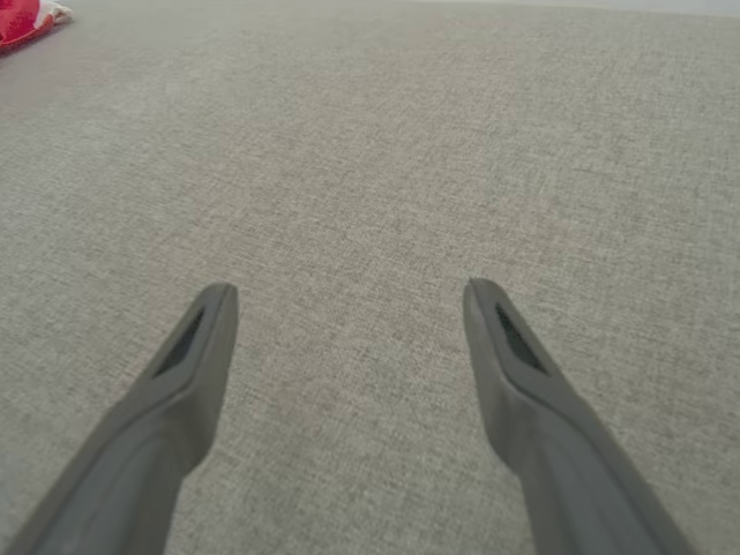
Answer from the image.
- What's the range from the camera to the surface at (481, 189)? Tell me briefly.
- Close to 0.174 meters.
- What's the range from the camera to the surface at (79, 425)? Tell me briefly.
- Close to 0.142 meters.
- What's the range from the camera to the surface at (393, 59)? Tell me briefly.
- Close to 0.255 meters.
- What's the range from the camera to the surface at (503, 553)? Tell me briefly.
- Close to 0.104 meters.
